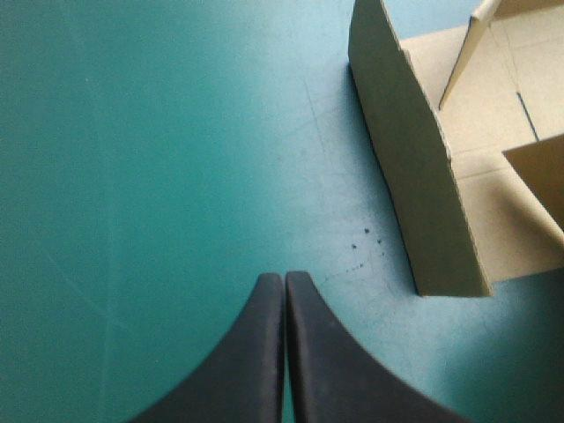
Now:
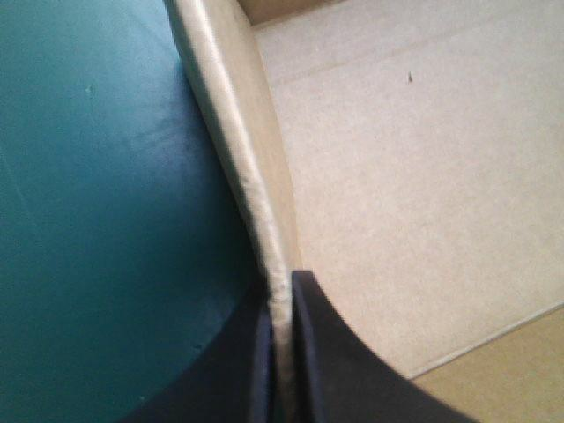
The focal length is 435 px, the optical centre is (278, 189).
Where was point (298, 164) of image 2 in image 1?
[487, 106]
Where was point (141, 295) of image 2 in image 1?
[374, 176]
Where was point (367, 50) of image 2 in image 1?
[539, 40]
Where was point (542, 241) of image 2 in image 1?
out of view
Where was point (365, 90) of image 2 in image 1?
[538, 64]
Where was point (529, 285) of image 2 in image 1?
out of view
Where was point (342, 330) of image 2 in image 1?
on the gripper
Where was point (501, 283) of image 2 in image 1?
out of view
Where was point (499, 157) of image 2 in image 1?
out of view
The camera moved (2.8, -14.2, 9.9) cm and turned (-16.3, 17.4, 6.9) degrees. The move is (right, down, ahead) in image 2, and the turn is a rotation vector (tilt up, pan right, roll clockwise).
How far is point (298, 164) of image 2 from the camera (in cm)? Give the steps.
In image 1: (487, 106)
Lens distortion: small
Without the rotation = (487, 106) rotated by (16.3, -17.4, -6.9) degrees = (335, -37)
Disparity in y = -37 - 164 = -201 px
Pixels from centre = -37 - 189 = -226 px
Depth = (focal length * move down - pixels from centre * move ahead) / disparity = (435 * (-14.2) - (-226) * 9.9) / (-201) = (-6177 - (-2237.4)) / (-201) = -3939.6 / (-201) = 19.6 cm
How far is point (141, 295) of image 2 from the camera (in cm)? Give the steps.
In image 1: (374, 176)
Lens distortion: small
Without the rotation = (374, 176) rotated by (16.3, -17.4, -6.9) degrees = (231, 45)
Disparity in y = 45 - 295 = -250 px
Pixels from centre = 45 - 189 = -144 px
Depth = (focal length * move down - pixels from centre * move ahead) / disparity = (435 * (-14.2) - (-144) * 9.9) / (-250) = (-6177 - (-1425.6)) / (-250) = -4751.4 / (-250) = 19.0 cm
